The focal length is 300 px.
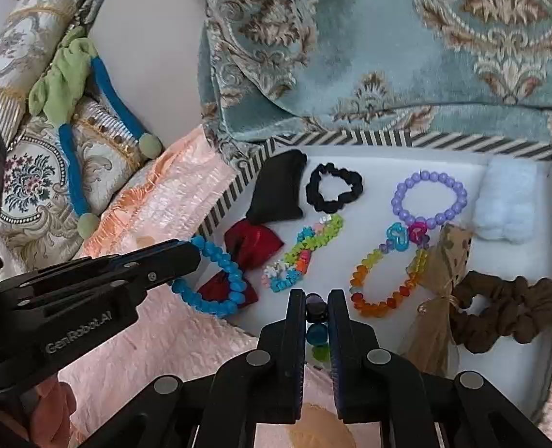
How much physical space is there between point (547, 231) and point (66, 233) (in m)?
0.855

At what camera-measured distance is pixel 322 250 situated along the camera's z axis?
267 mm

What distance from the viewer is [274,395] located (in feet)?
0.221

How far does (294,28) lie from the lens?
1.158ft

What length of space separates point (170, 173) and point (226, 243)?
281 mm

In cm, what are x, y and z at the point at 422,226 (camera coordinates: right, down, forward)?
(11.5, 0.2, 21.6)

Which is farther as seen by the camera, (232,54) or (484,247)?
(232,54)

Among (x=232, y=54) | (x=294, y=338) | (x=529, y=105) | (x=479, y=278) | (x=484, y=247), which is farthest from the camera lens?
(x=232, y=54)

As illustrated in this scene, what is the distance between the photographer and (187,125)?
2.234 feet

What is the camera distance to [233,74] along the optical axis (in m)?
0.405

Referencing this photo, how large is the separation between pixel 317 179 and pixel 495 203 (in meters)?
0.191

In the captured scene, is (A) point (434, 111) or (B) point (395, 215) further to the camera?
(A) point (434, 111)

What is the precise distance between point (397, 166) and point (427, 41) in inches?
5.89

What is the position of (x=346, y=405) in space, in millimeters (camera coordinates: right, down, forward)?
(16, 44, 62)

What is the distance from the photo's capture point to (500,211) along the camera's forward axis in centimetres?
16.4

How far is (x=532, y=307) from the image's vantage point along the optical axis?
12.5 cm

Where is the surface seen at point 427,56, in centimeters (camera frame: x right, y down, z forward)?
(16.1, -18.6, 25.8)

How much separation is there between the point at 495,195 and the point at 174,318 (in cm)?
32.0

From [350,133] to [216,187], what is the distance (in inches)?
8.22

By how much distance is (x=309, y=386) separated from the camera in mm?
192

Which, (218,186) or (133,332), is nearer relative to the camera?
(133,332)

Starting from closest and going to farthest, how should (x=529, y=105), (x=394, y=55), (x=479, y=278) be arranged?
(x=479, y=278) → (x=529, y=105) → (x=394, y=55)

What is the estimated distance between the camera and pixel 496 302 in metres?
0.144
